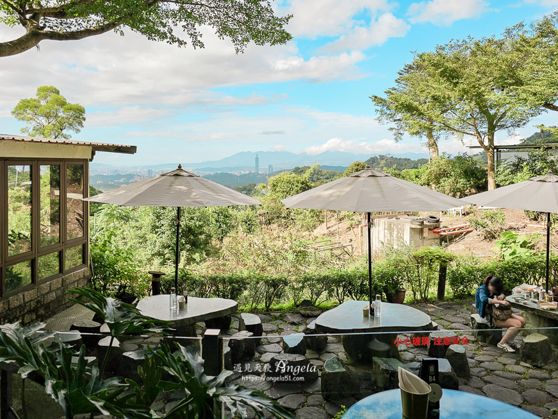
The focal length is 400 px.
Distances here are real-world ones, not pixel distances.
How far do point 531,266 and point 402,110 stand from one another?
19193mm

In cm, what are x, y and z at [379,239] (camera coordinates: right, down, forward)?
(420, 126, 1668)

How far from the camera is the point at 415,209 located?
4.14 m

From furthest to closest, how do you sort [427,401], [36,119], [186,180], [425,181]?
[36,119]
[425,181]
[186,180]
[427,401]

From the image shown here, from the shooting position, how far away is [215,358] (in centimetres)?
263

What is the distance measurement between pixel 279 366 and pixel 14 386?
1.73 meters

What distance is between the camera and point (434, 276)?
754 cm

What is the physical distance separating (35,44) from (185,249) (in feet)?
19.6

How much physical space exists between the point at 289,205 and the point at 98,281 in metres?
4.39

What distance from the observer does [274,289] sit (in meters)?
6.96

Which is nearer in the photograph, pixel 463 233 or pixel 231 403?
pixel 231 403

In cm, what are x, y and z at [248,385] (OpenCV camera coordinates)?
(-21, 123, 277)

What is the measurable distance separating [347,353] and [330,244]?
11.1 metres

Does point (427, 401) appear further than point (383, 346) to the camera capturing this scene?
No

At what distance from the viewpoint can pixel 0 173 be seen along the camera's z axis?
525cm

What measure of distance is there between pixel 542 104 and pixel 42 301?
75.0ft

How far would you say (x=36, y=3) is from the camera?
7.58 m

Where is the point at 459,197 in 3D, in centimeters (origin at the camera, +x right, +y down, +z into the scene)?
(992, -67, 2197)

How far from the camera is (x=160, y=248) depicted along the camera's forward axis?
11256 mm

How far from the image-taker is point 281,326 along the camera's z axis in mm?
6188

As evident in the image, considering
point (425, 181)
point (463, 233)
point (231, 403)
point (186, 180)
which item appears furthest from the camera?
point (425, 181)

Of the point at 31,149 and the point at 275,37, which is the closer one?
the point at 31,149

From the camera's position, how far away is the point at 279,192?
2283cm
